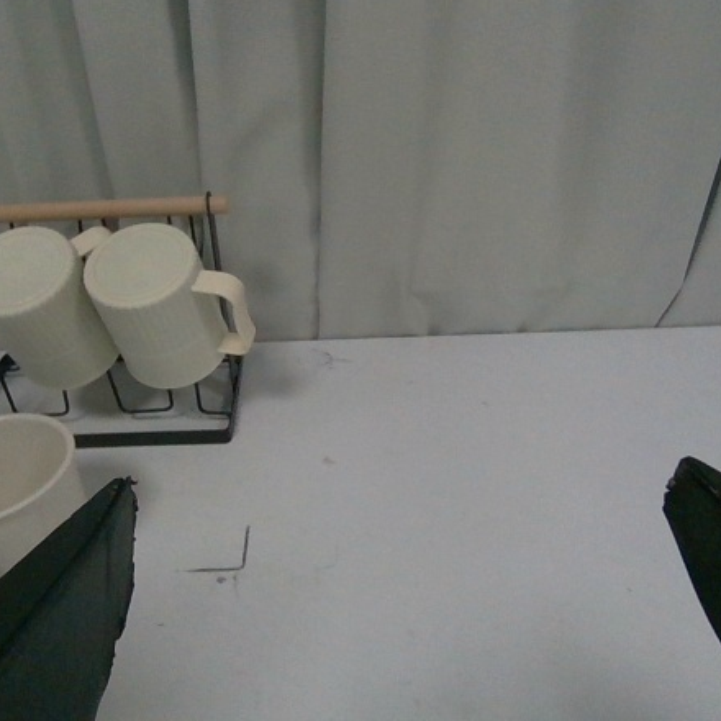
[request] Looking at this image, is the cup narrow enough for a gripper whose fingers open to 10 cm?
[reply] Yes.
[request] Would moving the cup left or right bring it to the horizontal centre of the image?
[reply] Right.
